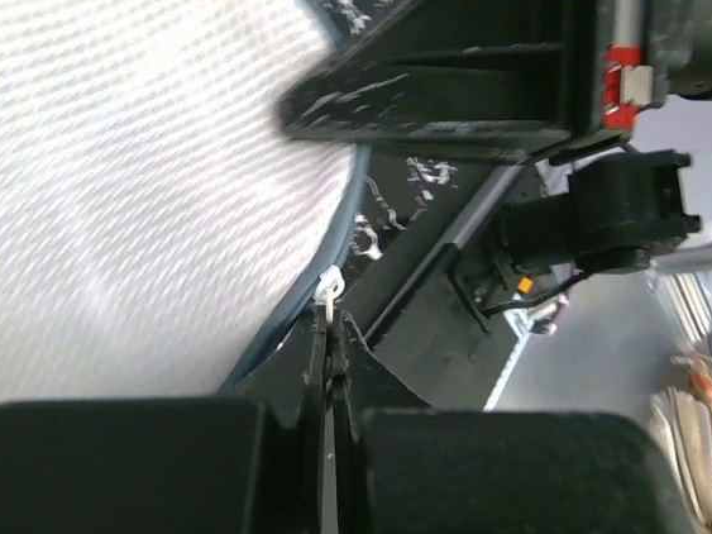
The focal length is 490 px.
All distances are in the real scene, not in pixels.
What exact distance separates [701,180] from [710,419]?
0.39 meters

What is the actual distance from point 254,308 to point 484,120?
8.3 cm

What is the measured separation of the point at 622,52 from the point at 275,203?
0.10m

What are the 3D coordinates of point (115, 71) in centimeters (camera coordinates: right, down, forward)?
(-6.4, -5.2, 12.7)

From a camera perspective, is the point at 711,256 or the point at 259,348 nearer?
the point at 259,348

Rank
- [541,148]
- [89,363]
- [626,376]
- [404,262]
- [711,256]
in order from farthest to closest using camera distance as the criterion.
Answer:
[711,256], [626,376], [404,262], [541,148], [89,363]

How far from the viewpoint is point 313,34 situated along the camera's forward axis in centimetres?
14.3

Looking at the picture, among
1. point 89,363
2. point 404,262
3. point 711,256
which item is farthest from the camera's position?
point 711,256

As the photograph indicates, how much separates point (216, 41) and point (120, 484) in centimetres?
13.0

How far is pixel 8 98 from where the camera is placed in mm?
115

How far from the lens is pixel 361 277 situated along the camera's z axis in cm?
35.5

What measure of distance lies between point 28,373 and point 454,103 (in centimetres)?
13.1

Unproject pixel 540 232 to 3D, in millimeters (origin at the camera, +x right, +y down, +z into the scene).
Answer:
(157, -30, 426)

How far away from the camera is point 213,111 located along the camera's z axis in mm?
135

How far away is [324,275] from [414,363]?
10.14 inches

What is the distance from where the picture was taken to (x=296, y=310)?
0.13 metres

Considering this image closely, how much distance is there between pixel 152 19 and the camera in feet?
0.42

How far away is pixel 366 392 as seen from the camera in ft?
0.28

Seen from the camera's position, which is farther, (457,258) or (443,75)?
(457,258)

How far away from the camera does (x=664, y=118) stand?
0.63m

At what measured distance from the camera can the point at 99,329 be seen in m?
0.12

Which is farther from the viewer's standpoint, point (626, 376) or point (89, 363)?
point (626, 376)

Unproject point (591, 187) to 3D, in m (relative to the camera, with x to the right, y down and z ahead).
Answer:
(0.179, -0.060, 0.380)
